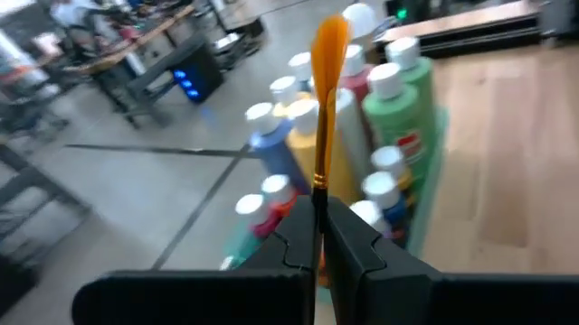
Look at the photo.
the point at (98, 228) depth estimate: 229 cm
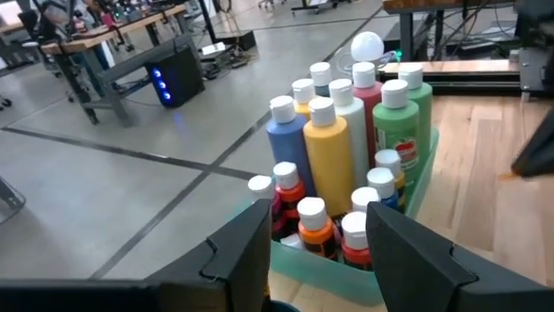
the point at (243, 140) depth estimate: 256 cm
